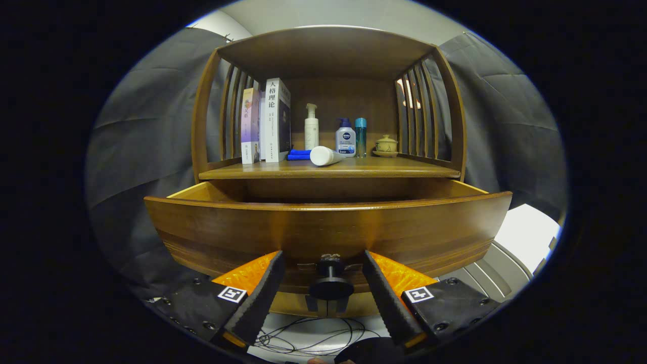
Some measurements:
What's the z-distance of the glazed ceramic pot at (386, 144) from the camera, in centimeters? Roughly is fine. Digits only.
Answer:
48
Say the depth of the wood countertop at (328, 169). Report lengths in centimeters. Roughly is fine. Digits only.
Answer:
26
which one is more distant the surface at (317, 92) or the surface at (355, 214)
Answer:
surface at (317, 92)
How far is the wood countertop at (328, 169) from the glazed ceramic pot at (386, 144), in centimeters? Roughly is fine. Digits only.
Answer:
31
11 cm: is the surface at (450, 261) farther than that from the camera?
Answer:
Yes.
